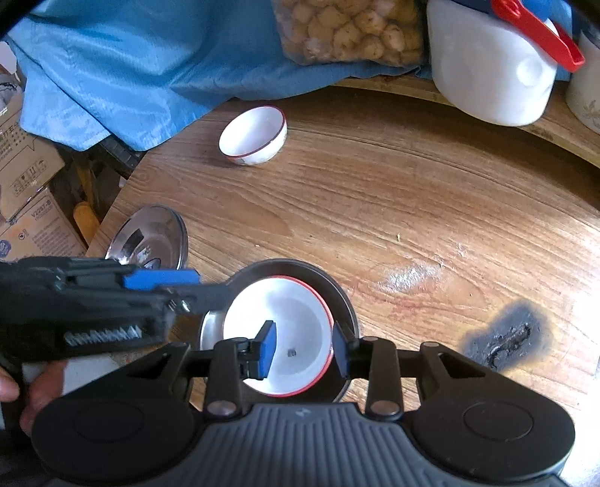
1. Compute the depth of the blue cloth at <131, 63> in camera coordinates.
It's about 29.5 cm away.
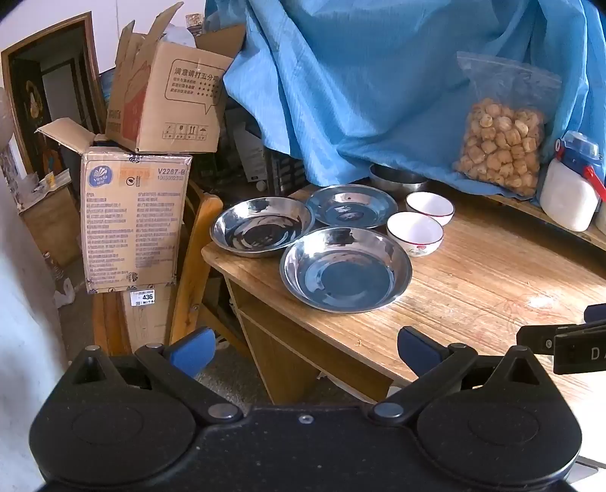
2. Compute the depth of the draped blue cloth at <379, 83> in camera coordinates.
It's about 46.6 cm away.
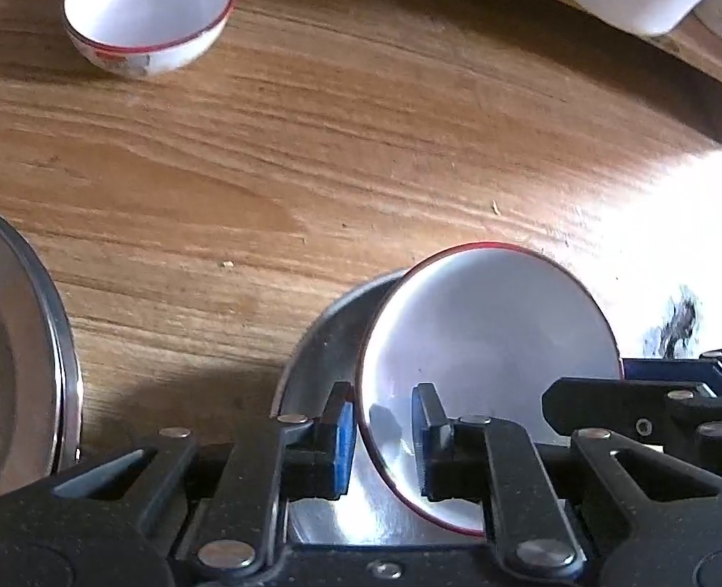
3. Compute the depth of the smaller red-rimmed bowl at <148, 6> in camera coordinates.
It's about 24.4 cm away.
